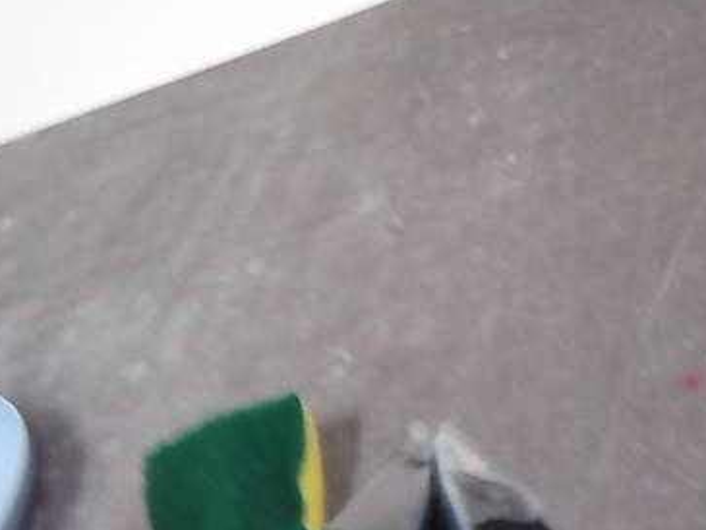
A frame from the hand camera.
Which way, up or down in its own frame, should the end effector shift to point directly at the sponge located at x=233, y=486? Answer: down
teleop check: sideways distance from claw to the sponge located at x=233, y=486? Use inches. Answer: left by 2.9in
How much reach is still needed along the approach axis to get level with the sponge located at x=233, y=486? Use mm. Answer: 163mm
